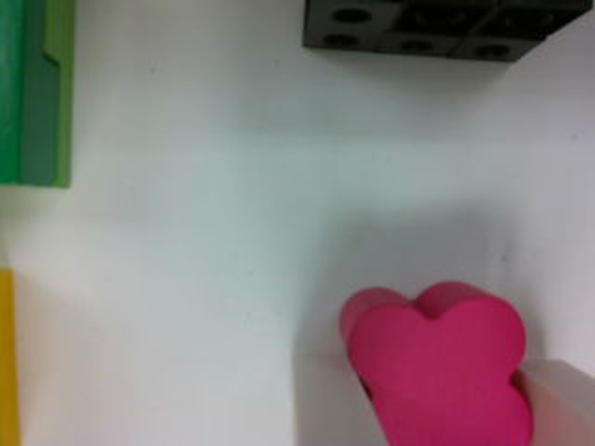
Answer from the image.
Q: Pixel (395, 314) vs pixel (28, 281): is the first one farther from the camera?
A: no
Q: Would you say pixel (581, 36) is behind pixel (26, 119), depth-wise, from the camera's view?
A: yes
Q: Tell me the distance from the camera to pixel (573, 134). I need it in cm. No need to be exact.
A: around 16 cm
Q: Depth to pixel (569, 67), please. I need it in cm. No need to be exact.
A: around 15 cm
Q: For this image, determine the depth of pixel (84, 155). I need it in cm. No need to be exact.
A: around 15 cm
Q: In three-dimensional space, how far apart are pixel (581, 36) and pixel (395, 314) (cm)? No need to be exact.
A: around 9 cm
